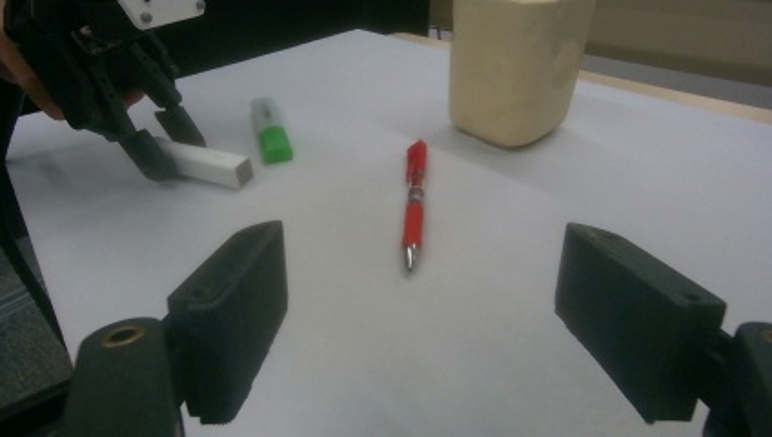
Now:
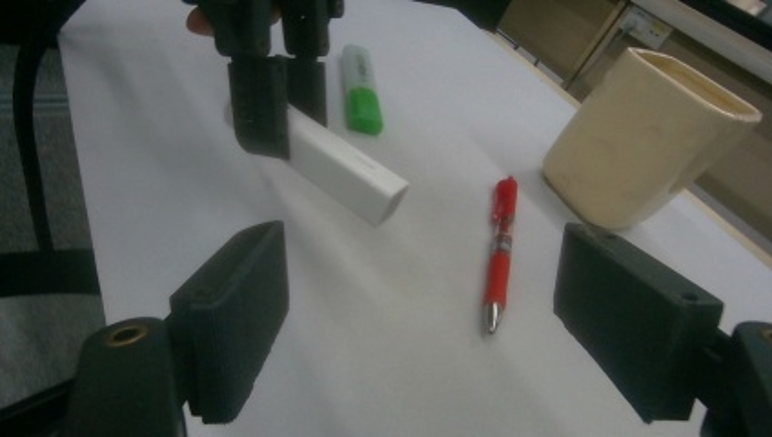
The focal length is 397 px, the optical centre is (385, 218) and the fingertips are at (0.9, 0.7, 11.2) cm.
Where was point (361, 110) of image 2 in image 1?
[268, 144]
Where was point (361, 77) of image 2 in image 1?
[267, 119]
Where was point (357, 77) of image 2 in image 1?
[263, 121]
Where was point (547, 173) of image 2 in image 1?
[456, 123]
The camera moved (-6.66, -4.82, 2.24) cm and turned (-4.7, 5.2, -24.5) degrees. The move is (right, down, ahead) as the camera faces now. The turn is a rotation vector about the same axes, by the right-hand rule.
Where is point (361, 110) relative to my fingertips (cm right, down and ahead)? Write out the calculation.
Same point in image 1: (268, 144)
Lens distortion: small
Corrected for the turn = (268, 144) rotated by (4.7, -5.2, 24.5) degrees = (276, 56)
Shift in x = 276 - 361 = -85 px
Pixels from centre = 276 - 385 = -109 px
Depth = (focal length · move right - pixels from centre · move ahead) / shift = (397 · (-6.66) - (-109) · 2.24) / (-85) = (-2644.02 - (-244.16)) / (-85) = -2399.86 / (-85) = 28.2 cm
Right of the camera = (x - centre x) · depth / focal length = (361 - 385) · 28.2 / 397 = -1.7 cm
Down from the camera = (y - centre y) · depth / focal length = (110 - 218) · 28.2 / 397 = -7.7 cm
Offset = (right, down, depth) - fingertips = (-1.7, -7.7, 28.2) - (0.9, 0.7, 11.2) = (-2.6, -8.4, 17.0) cm
Is that point where the fingertips would close? no
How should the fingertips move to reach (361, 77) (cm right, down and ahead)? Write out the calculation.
Same point in image 1: (267, 119)
Lens distortion: small
Corrected for the turn = (267, 119) rotated by (4.7, -5.2, 24.5) degrees = (286, 31)
Shift in x = 286 - 361 = -75 px
Pixels from centre = 286 - 385 = -99 px
Depth = (focal length · move right - pixels from centre · move ahead) / shift = (397 · (-6.66) - (-99) · 2.24) / (-75) = (-2644.02 - (-221.76)) / (-75) = -2422.26 / (-75) = 32.3 cm
Right of the camera = (x - centre x) · depth / focal length = (361 - 385) · 32.3 / 397 = -2.0 cm
Down from the camera = (y - centre y) · depth / focal length = (77 - 218) · 32.3 / 397 = -11.5 cm
Offset = (right, down, depth) - fingertips = (-2.0, -11.5, 32.3) - (0.9, 0.7, 11.2) = (-2.9, -12.2, 21.1) cm
Is that point where the fingertips would close? no
